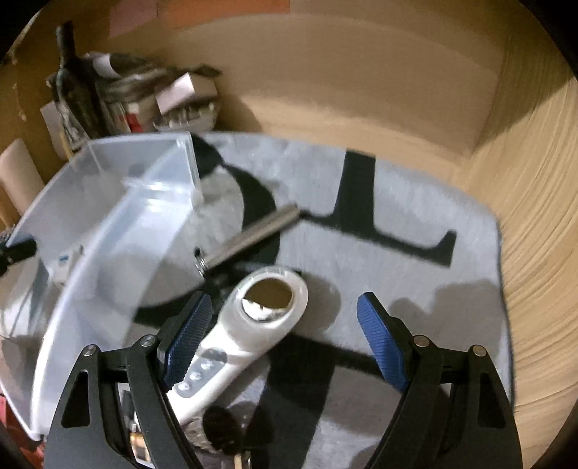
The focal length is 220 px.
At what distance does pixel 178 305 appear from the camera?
152 mm

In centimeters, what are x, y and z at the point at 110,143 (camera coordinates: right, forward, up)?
(-18.9, 17.1, 10.6)

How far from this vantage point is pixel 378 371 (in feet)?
0.42

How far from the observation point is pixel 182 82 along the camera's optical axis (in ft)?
0.78

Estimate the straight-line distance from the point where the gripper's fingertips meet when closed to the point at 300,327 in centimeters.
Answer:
3.4

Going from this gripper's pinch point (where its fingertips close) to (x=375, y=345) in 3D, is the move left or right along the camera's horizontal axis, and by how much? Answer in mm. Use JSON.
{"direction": "right", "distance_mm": 40}

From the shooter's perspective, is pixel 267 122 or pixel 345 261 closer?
pixel 345 261

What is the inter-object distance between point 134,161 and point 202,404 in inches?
9.10

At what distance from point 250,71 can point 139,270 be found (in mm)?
315

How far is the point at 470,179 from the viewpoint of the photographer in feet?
0.84

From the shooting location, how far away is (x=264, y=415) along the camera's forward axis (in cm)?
10.8

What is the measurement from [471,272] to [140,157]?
36.6cm

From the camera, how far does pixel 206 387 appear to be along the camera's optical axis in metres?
0.10

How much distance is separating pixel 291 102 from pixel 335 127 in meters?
0.08

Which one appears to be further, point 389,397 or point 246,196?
point 246,196

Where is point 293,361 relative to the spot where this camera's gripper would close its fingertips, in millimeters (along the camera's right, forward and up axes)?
(6, 4, -45)

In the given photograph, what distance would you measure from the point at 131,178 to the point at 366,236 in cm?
26.5

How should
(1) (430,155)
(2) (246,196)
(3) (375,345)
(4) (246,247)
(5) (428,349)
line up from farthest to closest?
(1) (430,155) > (2) (246,196) > (4) (246,247) > (3) (375,345) > (5) (428,349)

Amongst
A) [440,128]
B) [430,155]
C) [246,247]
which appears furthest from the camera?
[430,155]

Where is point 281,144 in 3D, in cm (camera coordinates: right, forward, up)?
(-0.3, 29.0, 13.2)

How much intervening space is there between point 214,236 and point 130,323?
10.8cm

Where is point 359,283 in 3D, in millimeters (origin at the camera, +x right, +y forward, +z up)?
(62, 171, -35)

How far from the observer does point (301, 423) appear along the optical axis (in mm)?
105

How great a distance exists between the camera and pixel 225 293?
16.2 centimetres

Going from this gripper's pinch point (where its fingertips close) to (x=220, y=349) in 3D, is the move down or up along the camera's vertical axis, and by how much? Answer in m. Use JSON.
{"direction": "down", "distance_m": 0.028}

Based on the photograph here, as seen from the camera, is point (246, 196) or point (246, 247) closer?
point (246, 247)

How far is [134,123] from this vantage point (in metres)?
0.26
